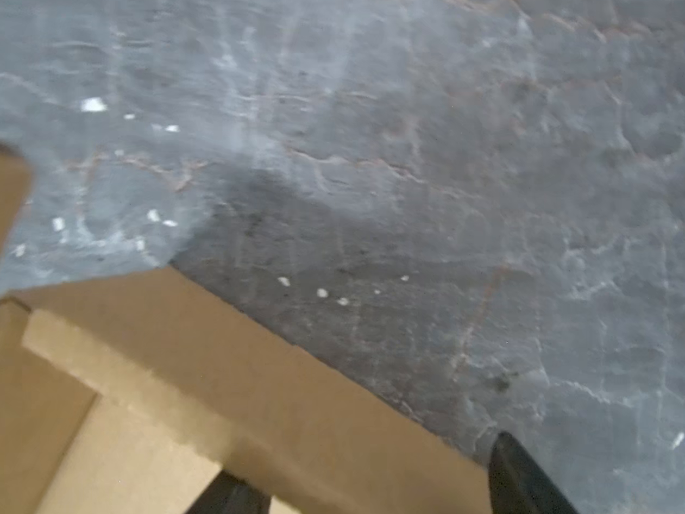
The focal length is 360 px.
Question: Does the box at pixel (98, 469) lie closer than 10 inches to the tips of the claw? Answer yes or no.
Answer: Yes.

